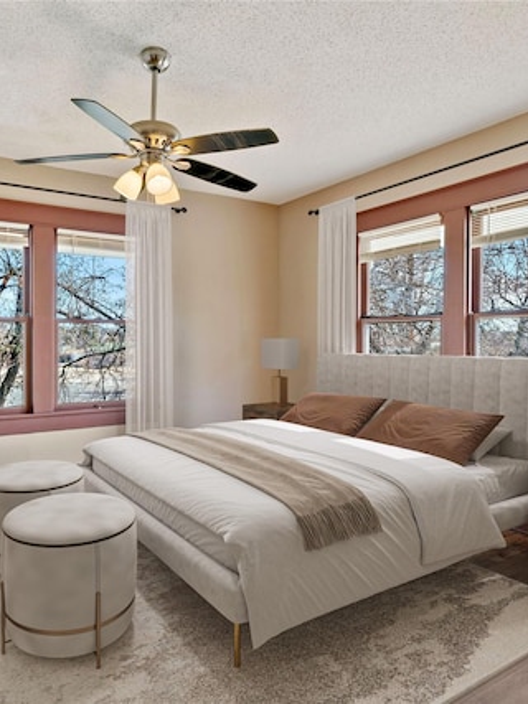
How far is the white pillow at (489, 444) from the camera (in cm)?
314.1
